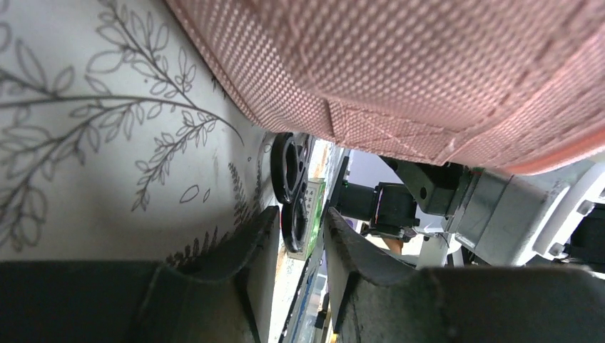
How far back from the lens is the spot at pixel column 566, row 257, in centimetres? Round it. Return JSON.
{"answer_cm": 40}
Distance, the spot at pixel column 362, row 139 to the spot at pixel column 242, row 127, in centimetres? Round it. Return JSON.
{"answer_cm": 4}
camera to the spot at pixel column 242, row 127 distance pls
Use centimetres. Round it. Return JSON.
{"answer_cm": 11}
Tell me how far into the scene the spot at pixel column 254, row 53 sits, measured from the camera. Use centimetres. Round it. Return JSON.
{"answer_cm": 6}
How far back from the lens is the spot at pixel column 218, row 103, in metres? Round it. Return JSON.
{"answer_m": 0.09}
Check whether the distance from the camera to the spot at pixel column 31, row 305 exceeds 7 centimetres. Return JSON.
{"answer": false}
